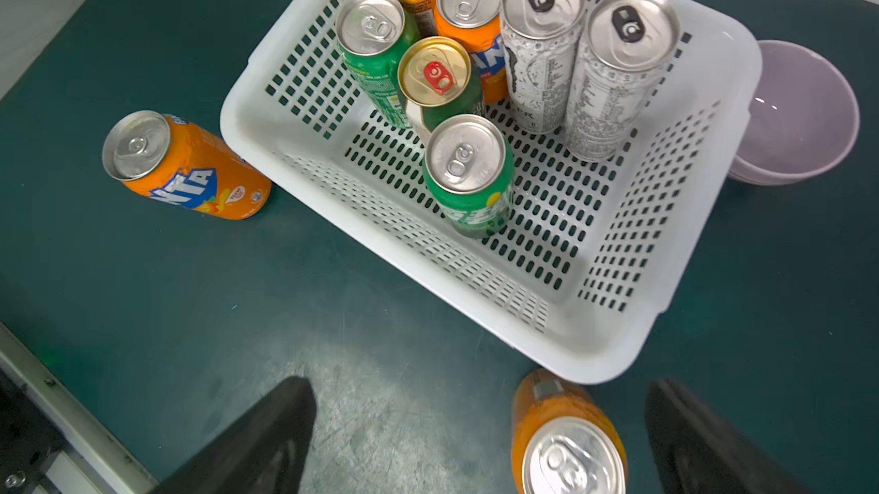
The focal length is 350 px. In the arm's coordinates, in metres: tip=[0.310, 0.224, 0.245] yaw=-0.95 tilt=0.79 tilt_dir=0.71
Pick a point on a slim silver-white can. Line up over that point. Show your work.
Slim silver-white can: pixel (629, 39)
Where the gripper would land: (496, 349)
Error right in the picture ≈ 0.087 m
Error up in the picture ≈ 0.173 m
Picture right, in the arm's axes = (cos(yaw), sin(yaw)) = (cos(-0.95), sin(-0.95)) = (0.582, -0.813)
Picture up, in the arm's axes = (-sin(yaw), cos(yaw)) = (0.813, 0.582)
Move = error right * picture right + error up * picture up = 0.087 * (0.582, -0.813) + 0.173 * (0.813, 0.582) = (0.191, 0.030) m
Target = tip + move = (0.310, 0.224) + (0.191, 0.030) = (0.501, 0.254) m
Distance to move = sqrt(0.191^2 + 0.030^2) = 0.193 m
Already lined up (within 0.02 m)? 0.193 >= 0.02, so no
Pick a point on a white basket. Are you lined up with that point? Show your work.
White basket: pixel (567, 284)
Where the gripper would land: (496, 349)
Error right in the picture ≈ 0.066 m
Error up in the picture ≈ 0.053 m
Picture right, in the arm's axes = (cos(yaw), sin(yaw)) = (cos(-0.95), sin(-0.95)) = (0.582, -0.813)
Picture up, in the arm's axes = (-sin(yaw), cos(yaw)) = (0.813, 0.582)
Move = error right * picture right + error up * picture up = 0.066 * (0.582, -0.813) + 0.053 * (0.813, 0.582) = (0.082, -0.023) m
Target = tip + move = (0.310, 0.224) + (0.082, -0.023) = (0.392, 0.201) m
Distance to move = sqrt(0.082^2 + (-0.023)^2) = 0.085 m
Lined up (within 0.02 m)? 0.085 >= 0.02, so no
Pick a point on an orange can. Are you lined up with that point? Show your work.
Orange can: pixel (170, 162)
Where the gripper would land: (496, 349)
Error right in the picture ≈ -0.247 m
Error up in the picture ≈ 0.127 m
Picture right, in the arm's axes = (cos(yaw), sin(yaw)) = (cos(-0.95), sin(-0.95)) = (0.582, -0.813)
Picture up, in the arm's axes = (-sin(yaw), cos(yaw)) = (0.813, 0.582)
Move = error right * picture right + error up * picture up = -0.247 * (0.582, -0.813) + 0.127 * (0.813, 0.582) = (-0.041, 0.275) m
Target = tip + move = (0.310, 0.224) + (-0.041, 0.275) = (0.269, 0.499) m
Distance to move = sqrt((-0.041)^2 + 0.275^2) = 0.278 m
Lined up (within 0.02 m)? 0.278 >= 0.02, so no
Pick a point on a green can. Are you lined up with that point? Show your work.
Green can: pixel (467, 149)
Where the gripper would land: (496, 349)
Error right in the picture ≈ -0.014 m
Error up in the picture ≈ 0.125 m
Picture right, in the arm's axes = (cos(yaw), sin(yaw)) = (cos(-0.95), sin(-0.95)) = (0.582, -0.813)
Picture up, in the arm's axes = (-sin(yaw), cos(yaw)) = (0.813, 0.582)
Move = error right * picture right + error up * picture up = -0.014 * (0.582, -0.813) + 0.125 * (0.813, 0.582) = (0.093, 0.084) m
Target = tip + move = (0.310, 0.224) + (0.093, 0.084) = (0.403, 0.308) m
Distance to move = sqrt(0.093^2 + 0.084^2) = 0.125 m
Lined up (within 0.02 m)? 0.125 >= 0.02, so no
